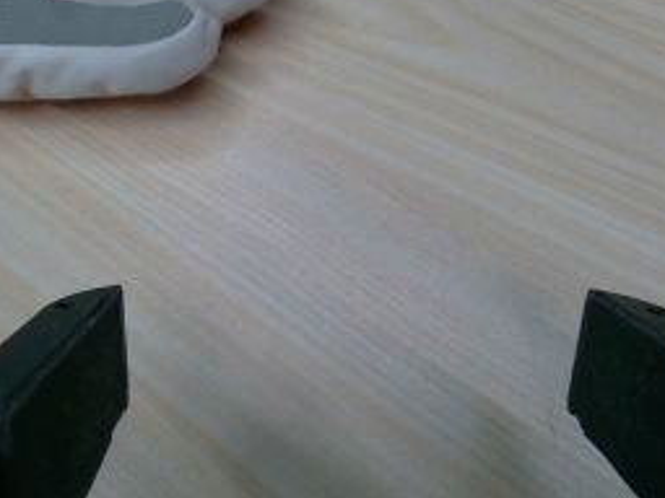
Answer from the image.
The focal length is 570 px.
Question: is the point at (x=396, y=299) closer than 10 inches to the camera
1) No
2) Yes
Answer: 2

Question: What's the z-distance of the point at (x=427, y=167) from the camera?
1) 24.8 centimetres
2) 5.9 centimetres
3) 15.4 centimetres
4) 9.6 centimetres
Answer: 3

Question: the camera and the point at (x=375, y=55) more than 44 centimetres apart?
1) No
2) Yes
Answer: 1

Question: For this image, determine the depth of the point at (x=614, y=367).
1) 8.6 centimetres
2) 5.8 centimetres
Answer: 1

